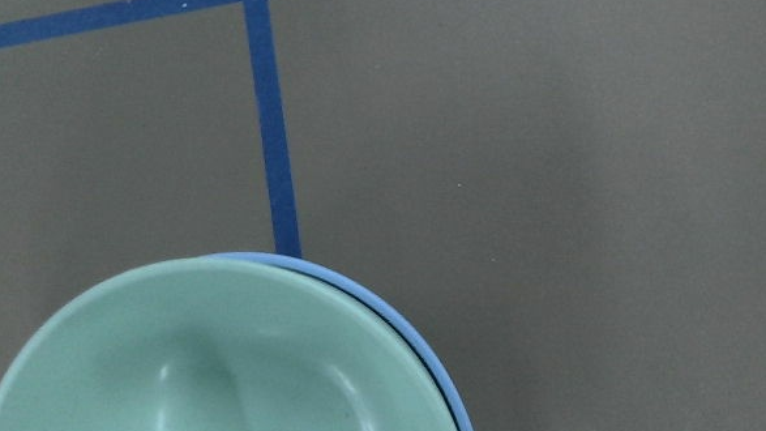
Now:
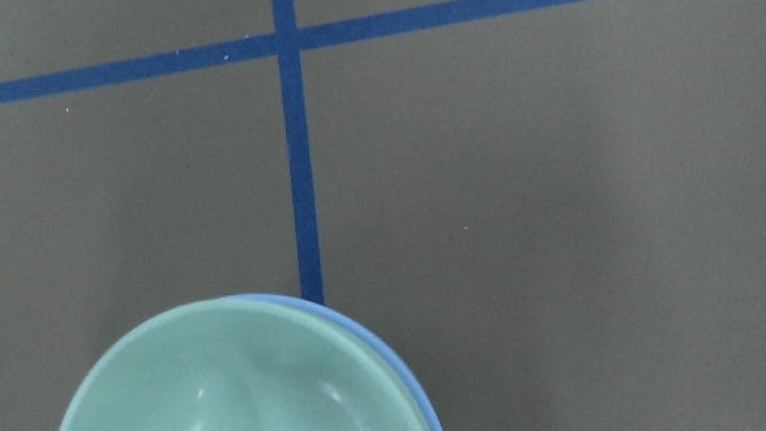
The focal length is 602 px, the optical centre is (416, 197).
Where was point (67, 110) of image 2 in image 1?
[4, 67]
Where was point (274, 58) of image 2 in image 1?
[239, 5]
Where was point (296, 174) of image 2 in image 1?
[267, 133]
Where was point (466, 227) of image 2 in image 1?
[457, 187]
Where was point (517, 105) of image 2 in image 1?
[509, 52]
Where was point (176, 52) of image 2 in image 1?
[128, 1]
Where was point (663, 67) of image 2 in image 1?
[666, 8]
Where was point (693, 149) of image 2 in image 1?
[701, 96]
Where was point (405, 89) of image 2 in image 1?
[386, 37]
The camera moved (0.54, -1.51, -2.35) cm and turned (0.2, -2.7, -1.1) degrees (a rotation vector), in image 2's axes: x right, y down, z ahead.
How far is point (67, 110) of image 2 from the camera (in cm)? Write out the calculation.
Match in image 1: (4, 67)
Lens distortion: small
Corrected for the turn = (4, 67) rotated by (-0.2, 2.7, 1.1) degrees = (47, 66)
Parallax in y = 66 - 110 = -44 px
Pixels from centre = 66 - 197 = -131 px
Depth = (focal length × move down - pixels from centre × move ahead) / parallax = (602 × (-1.51) - (-131) × (-2.35)) / (-44) = (-909.02 - 307.85) / (-44) = -1216.87 / (-44) = 27.7 cm
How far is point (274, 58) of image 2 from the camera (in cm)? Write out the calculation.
Match in image 1: (239, 5)
Lens distortion: small
Corrected for the turn = (239, 5) rotated by (-0.2, 2.7, 1.1) degrees = (273, 7)
Parallax in y = 7 - 58 = -51 px
Pixels from centre = 7 - 197 = -190 px
Depth = (focal length × move down - pixels from centre × move ahead) / parallax = (602 × (-1.51) - (-190) × (-2.35)) / (-51) = (-909.02 - 446.5) / (-51) = -1355.52 / (-51) = 26.6 cm
